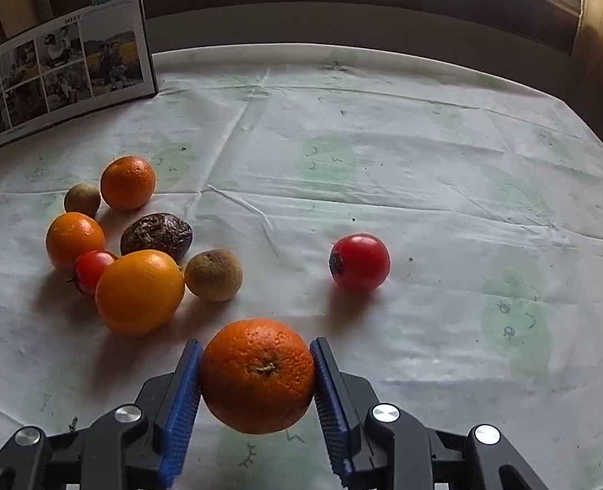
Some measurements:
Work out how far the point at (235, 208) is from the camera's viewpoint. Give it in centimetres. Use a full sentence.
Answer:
The distance from the camera to the point at (235, 208) is 21.0 cm.
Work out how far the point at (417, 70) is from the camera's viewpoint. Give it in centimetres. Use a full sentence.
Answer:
The distance from the camera to the point at (417, 70) is 38.8 cm.
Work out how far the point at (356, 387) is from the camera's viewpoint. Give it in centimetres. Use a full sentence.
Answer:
The distance from the camera to the point at (356, 387) is 9.0 cm.
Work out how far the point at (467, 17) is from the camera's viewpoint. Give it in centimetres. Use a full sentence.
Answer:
The distance from the camera to the point at (467, 17) is 55.0 cm.
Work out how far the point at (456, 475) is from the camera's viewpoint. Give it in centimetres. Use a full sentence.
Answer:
The distance from the camera to the point at (456, 475) is 6.3 cm.
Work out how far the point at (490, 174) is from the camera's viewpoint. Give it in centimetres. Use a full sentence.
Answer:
The distance from the camera to the point at (490, 174) is 24.4 cm.
